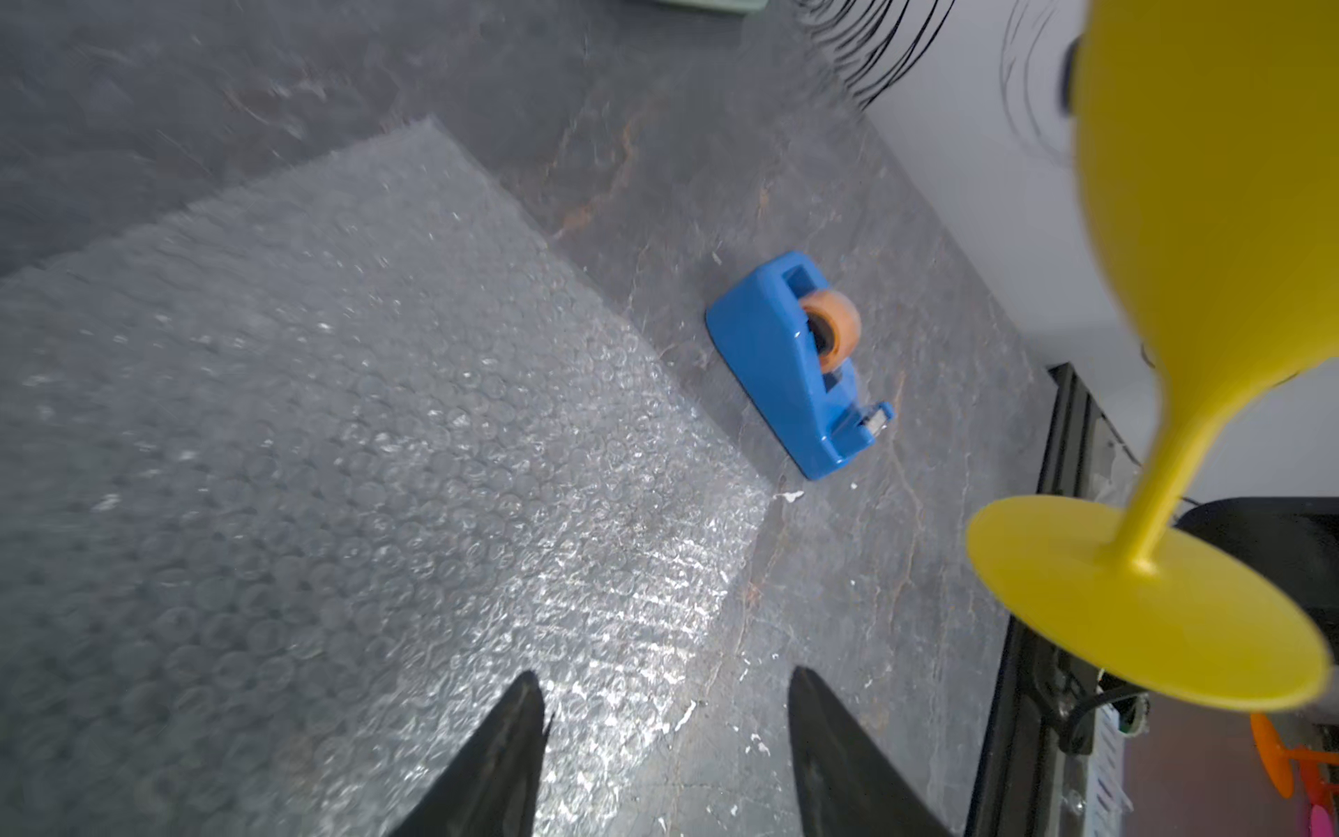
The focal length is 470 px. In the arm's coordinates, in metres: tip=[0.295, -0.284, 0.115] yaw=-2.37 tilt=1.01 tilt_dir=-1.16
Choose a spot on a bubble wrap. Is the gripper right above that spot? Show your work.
Bubble wrap: at (369, 480)
Where the gripper would land: (532, 674)
Offset right in the image ≈ -0.067 m
Offset up in the image ≈ 0.060 m
Image right, in the arm's axes = (cos(yaw), sin(yaw)) = (cos(-2.37), sin(-2.37)) = (-0.717, -0.697)
Image up, in the arm's axes = (-sin(yaw), cos(yaw)) = (0.697, -0.717)
Move = offset right · image right + offset up · image up = -0.067 · (-0.717, -0.697) + 0.060 · (0.697, -0.717) = (0.090, 0.004) m
Target = tip + move = (0.295, -0.284) + (0.090, 0.004) = (0.385, -0.280) m
Length of the move = √(0.090² + 0.004²) = 0.090 m
Lined up (within 0.02 m)? 0.090 ≥ 0.02, so no
